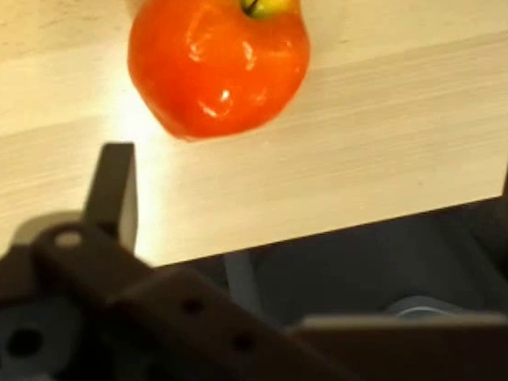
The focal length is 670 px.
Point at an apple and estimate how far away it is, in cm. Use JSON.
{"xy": [219, 47], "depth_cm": 25.1}
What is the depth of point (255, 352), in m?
0.079
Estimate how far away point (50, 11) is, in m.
0.313
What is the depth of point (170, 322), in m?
0.085
